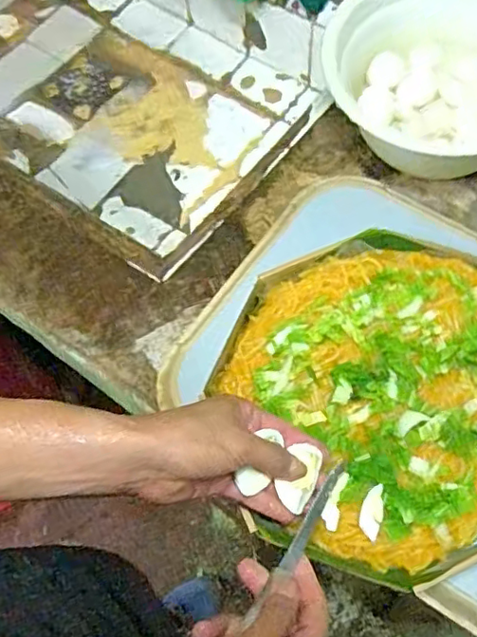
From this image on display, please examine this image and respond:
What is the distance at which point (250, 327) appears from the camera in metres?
0.545

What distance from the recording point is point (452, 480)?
43.6 cm

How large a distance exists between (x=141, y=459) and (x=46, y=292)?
0.346 metres

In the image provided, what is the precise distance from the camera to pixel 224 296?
0.609 m

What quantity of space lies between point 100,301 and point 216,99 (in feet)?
1.349

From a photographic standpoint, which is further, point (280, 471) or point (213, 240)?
point (213, 240)

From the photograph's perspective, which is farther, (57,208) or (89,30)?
(89,30)

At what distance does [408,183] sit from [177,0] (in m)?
0.516

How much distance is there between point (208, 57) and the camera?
947 mm

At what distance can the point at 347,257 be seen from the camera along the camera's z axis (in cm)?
56.0

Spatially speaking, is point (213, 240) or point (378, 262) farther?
point (213, 240)

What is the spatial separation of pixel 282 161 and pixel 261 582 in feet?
1.559

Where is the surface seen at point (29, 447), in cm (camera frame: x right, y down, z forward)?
(-11.8, 7.8, 35.2)

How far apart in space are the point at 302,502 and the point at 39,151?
2.274 feet

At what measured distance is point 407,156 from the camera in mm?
594

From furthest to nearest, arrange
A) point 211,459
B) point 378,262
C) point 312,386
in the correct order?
point 378,262 > point 312,386 > point 211,459

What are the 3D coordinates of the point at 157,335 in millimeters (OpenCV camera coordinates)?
(-77, 23, 617)

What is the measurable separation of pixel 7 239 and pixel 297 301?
35.0 centimetres

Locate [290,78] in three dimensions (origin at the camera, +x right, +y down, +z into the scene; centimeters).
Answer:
(8.4, -33.5, 89.1)

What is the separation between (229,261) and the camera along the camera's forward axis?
2.127 feet

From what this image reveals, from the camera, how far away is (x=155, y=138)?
892 mm

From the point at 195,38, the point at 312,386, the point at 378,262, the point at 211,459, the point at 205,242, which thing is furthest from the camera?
the point at 195,38

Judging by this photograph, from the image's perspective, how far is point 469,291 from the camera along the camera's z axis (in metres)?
0.517
